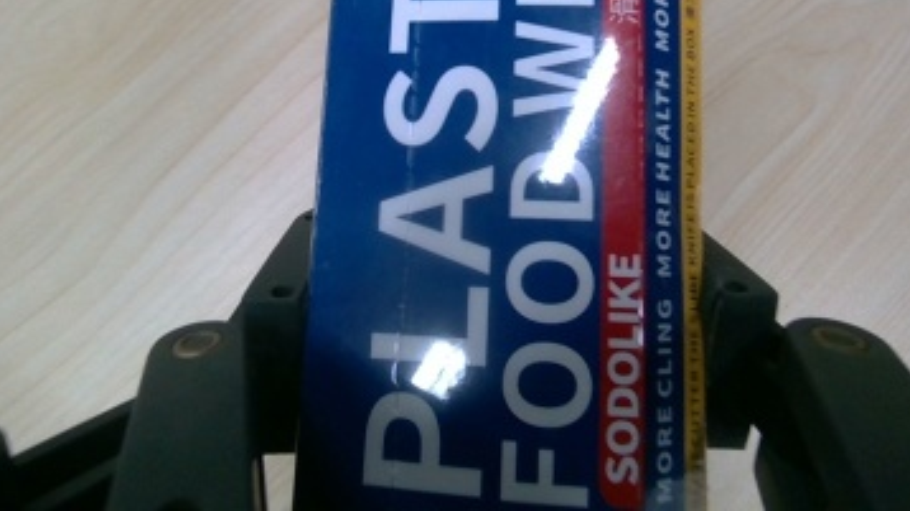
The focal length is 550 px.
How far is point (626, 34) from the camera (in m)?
0.071
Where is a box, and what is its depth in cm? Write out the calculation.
Location: (502, 392)
Edge pixels: (319, 205), (695, 205)
Apparent size = 695 − 319 = 376 px
Actual size ≈ 4.8 cm
Distance from the camera = focal length × actual size ÷ apparent size = 550 × 4.8 ÷ 376 = 7.0 cm
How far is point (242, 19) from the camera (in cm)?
18.3
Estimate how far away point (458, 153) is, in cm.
7.1
